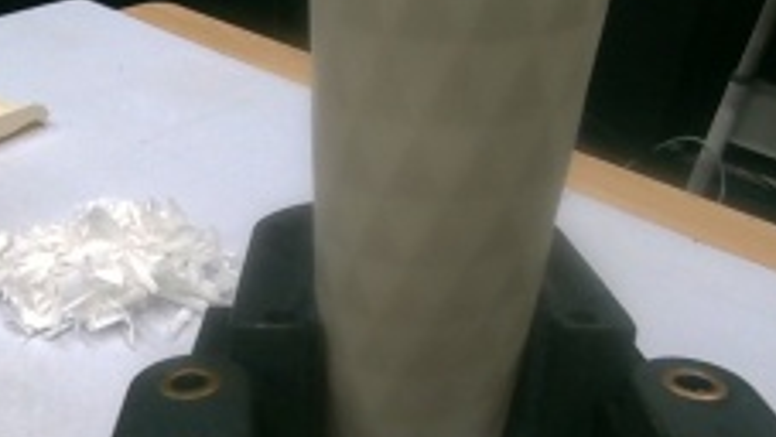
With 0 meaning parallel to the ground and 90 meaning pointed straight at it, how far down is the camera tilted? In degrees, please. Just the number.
32

